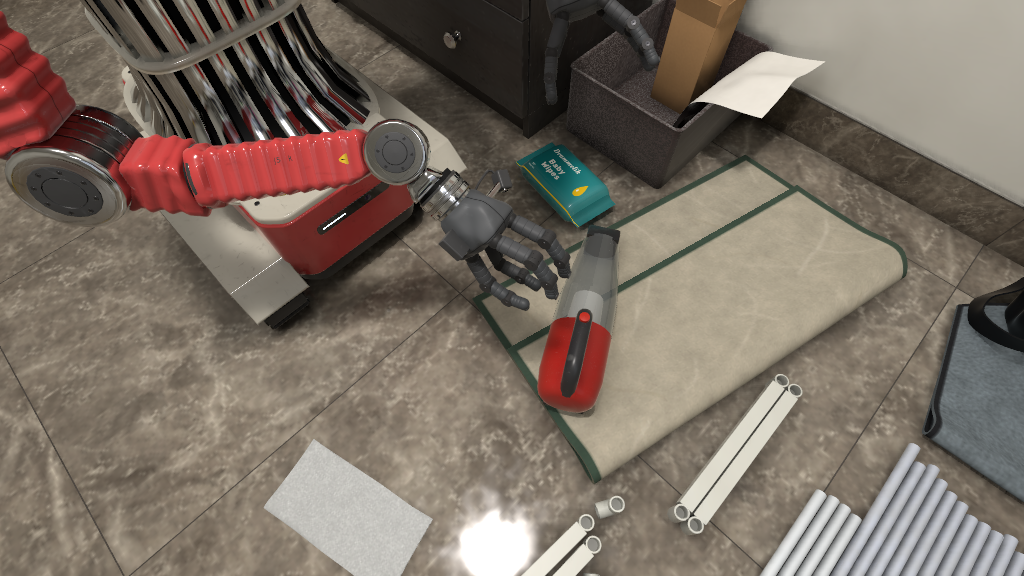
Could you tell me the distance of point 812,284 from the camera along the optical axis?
93.3 cm

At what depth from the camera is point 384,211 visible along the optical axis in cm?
91.1

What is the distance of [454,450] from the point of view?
0.82 metres

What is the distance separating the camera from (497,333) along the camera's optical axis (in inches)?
35.91

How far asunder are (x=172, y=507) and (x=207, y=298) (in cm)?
37.4

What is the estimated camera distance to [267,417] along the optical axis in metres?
0.85

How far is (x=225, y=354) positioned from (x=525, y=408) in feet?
1.81

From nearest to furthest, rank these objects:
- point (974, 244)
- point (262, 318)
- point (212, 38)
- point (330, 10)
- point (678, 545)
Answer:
1. point (212, 38)
2. point (678, 545)
3. point (262, 318)
4. point (974, 244)
5. point (330, 10)

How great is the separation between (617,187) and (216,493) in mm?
928

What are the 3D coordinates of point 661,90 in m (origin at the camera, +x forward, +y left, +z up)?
(1.172, -0.350, 0.462)

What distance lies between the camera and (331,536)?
75.9cm

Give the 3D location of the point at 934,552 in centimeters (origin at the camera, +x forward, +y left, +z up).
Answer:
(72.6, -61.3, -38.4)

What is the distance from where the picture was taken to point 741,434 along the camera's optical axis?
786mm

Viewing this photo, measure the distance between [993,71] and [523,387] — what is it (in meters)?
0.94

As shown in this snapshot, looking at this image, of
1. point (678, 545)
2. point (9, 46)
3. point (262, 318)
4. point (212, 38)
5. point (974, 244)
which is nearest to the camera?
point (9, 46)

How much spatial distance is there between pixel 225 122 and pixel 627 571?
0.89 meters

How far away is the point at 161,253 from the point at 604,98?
94.9cm

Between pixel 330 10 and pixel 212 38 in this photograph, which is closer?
pixel 212 38

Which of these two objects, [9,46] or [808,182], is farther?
[808,182]

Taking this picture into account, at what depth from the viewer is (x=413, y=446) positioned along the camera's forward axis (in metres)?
0.82

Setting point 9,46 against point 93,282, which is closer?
point 9,46

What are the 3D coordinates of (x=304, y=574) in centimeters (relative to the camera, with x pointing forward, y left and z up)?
(73.7, 30.5, -42.1)

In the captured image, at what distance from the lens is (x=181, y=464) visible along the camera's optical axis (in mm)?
815
